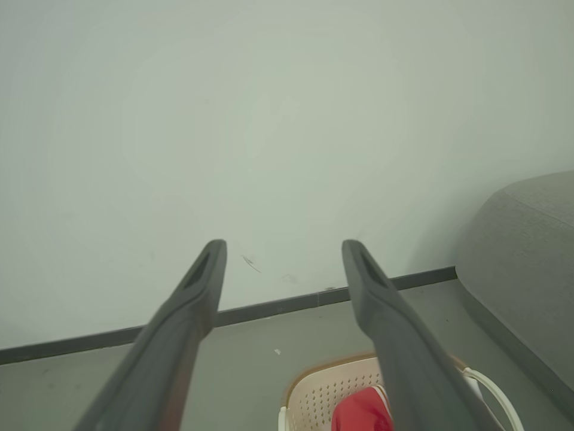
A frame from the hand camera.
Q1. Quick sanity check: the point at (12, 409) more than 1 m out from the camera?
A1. No

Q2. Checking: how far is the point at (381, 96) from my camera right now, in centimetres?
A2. 53.0 cm

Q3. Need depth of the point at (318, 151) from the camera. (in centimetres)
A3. 56.0 cm

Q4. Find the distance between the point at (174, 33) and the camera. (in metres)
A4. 0.432 m

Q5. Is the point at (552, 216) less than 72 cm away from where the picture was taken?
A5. Yes

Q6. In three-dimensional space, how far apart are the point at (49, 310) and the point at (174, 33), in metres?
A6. 0.615 m

